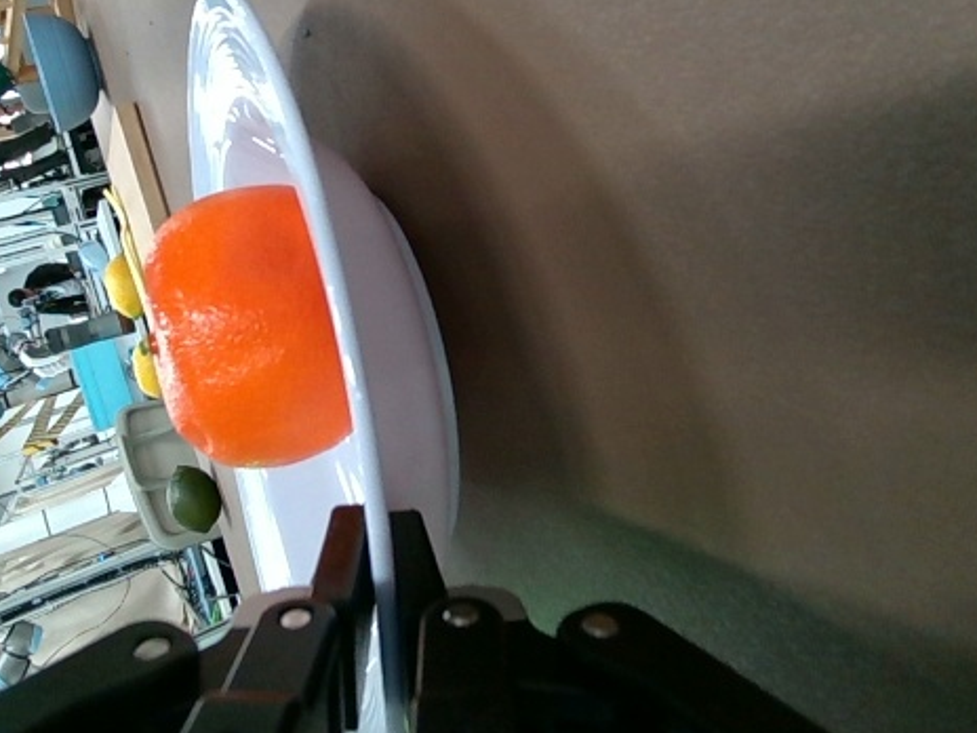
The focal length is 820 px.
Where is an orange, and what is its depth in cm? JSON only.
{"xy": [247, 344], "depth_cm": 17.8}
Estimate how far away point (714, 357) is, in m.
0.116
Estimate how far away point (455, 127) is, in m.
0.168
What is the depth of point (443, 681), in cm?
9.6
